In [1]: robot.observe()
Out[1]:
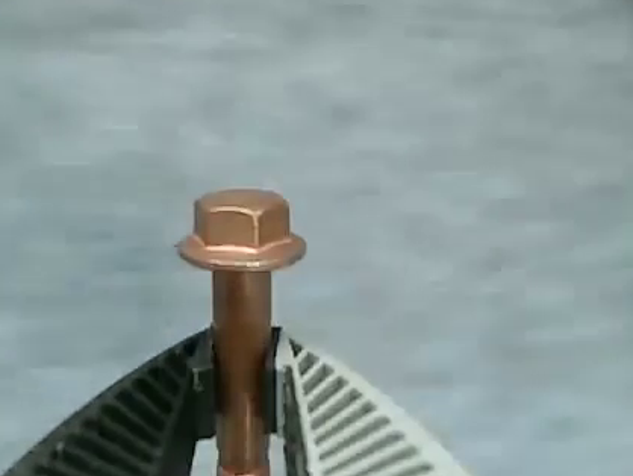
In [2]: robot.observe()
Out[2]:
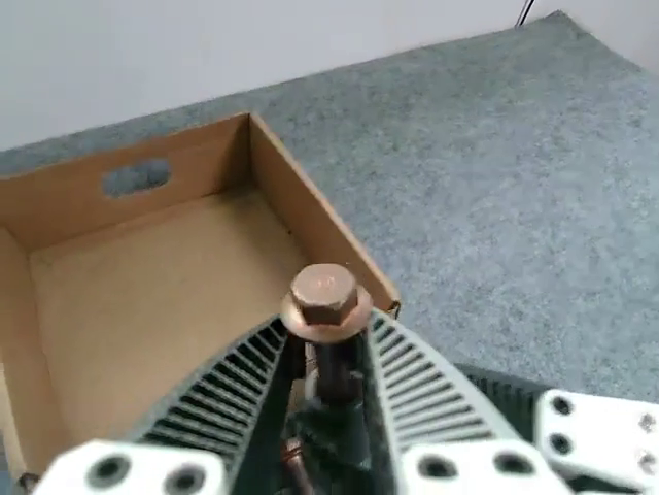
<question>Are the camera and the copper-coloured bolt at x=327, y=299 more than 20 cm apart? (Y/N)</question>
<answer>N</answer>
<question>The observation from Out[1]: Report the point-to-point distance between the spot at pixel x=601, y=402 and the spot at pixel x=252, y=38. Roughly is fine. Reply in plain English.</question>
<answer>Straight-line distance, the spot at pixel x=601, y=402 to the spot at pixel x=252, y=38: 12 cm.</answer>
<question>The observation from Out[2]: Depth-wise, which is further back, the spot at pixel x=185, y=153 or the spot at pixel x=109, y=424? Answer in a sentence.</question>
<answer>Of the two, the spot at pixel x=185, y=153 and the spot at pixel x=109, y=424, the farther is the spot at pixel x=185, y=153.</answer>
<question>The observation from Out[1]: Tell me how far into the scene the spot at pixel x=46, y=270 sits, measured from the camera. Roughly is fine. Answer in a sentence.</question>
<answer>The distance from the camera to the spot at pixel x=46, y=270 is 18 cm.</answer>
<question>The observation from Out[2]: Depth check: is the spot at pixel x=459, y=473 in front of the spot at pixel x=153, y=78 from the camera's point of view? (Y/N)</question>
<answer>Y</answer>
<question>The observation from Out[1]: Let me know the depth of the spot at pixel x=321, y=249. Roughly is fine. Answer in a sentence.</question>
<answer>From where the picture was taken, the spot at pixel x=321, y=249 is about 17 cm away.</answer>
